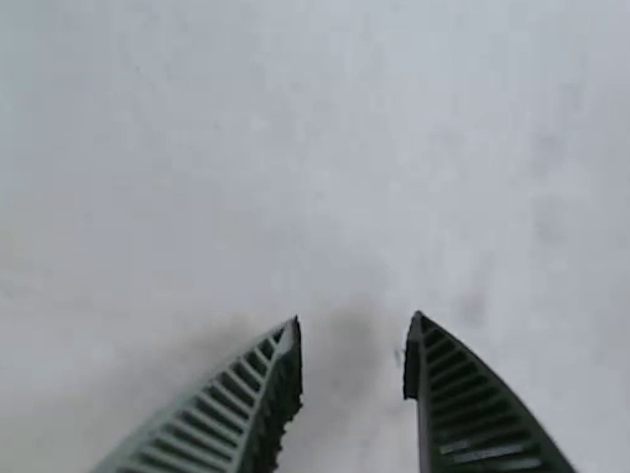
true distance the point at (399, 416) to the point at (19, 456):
11.6 centimeters.
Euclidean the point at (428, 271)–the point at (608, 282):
5.5 centimeters.
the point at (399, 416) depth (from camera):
17.2 centimeters.
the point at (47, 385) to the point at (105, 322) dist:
2.6 centimeters.
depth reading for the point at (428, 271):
17.0 centimeters.
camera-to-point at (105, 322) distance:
17.1 centimeters.
